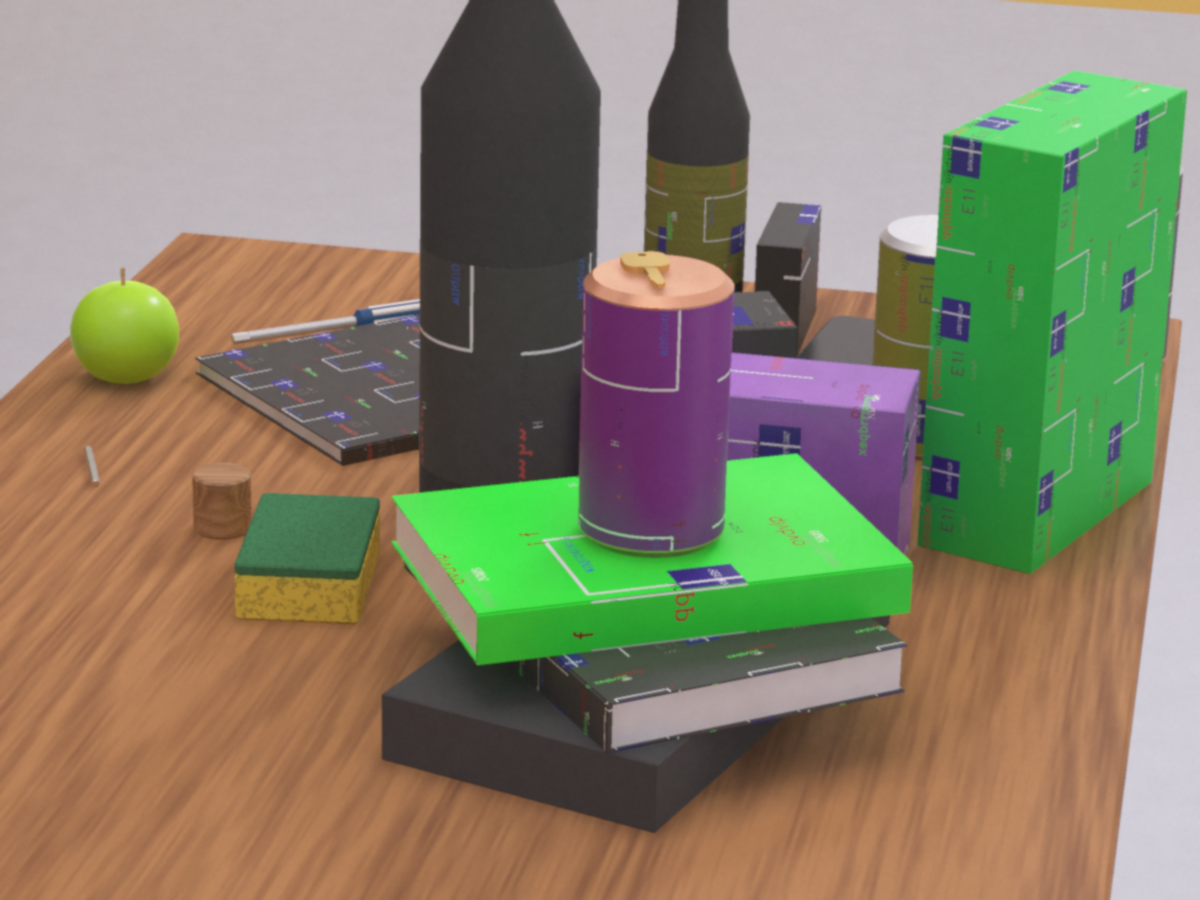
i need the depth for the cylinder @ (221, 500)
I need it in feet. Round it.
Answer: Around 5 ft.
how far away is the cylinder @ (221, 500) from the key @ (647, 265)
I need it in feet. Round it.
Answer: Estimated: 1 ft.
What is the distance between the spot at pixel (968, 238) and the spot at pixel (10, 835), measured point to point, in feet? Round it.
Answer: Around 2 ft, point to point.
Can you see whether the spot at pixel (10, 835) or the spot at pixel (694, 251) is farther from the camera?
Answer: The spot at pixel (694, 251) is further away.
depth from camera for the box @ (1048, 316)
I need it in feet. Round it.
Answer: Close to 5 ft.
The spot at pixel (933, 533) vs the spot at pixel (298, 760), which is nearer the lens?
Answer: Pretty sure it's the spot at pixel (298, 760).
